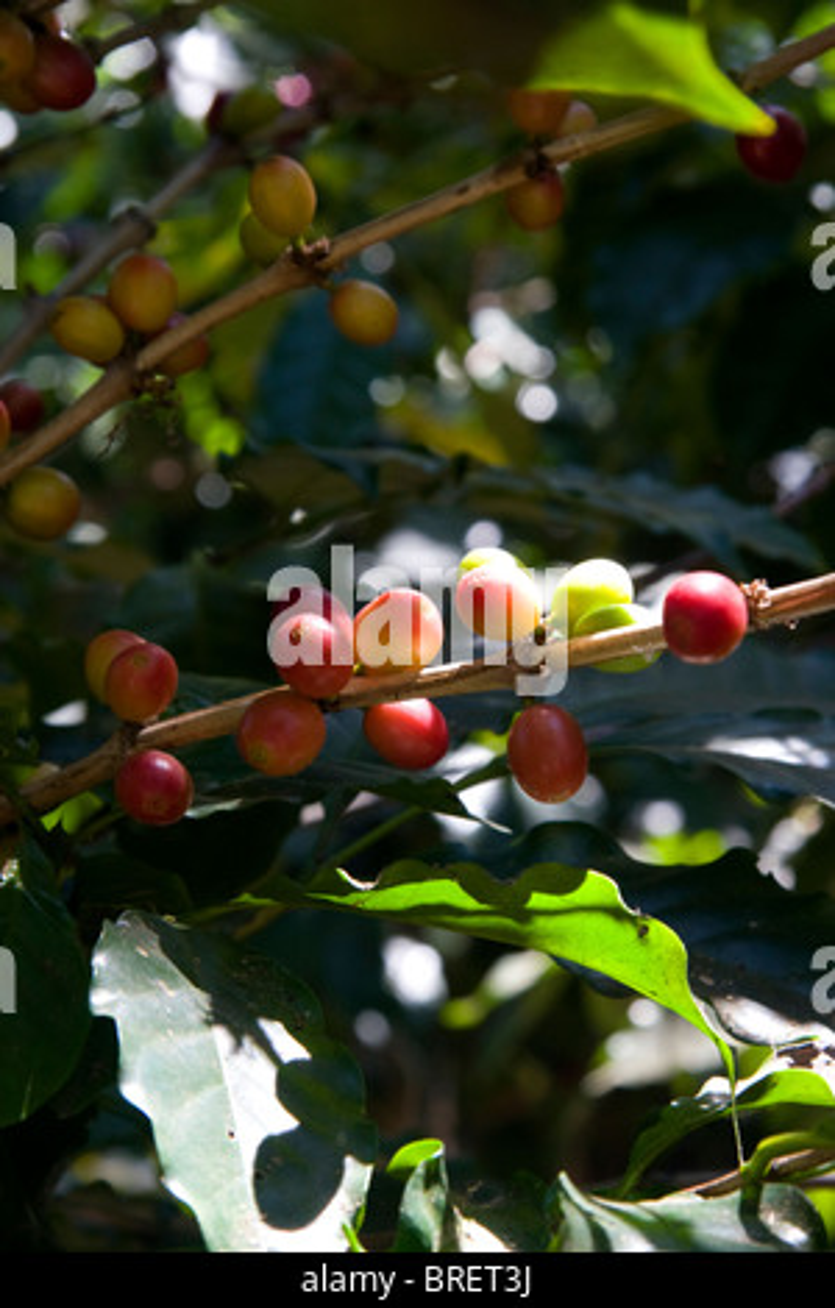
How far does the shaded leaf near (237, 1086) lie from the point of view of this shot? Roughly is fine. 14 inches
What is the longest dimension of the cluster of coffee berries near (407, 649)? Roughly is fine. 4 inches
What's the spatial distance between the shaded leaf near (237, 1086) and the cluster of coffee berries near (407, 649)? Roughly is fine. 3 inches
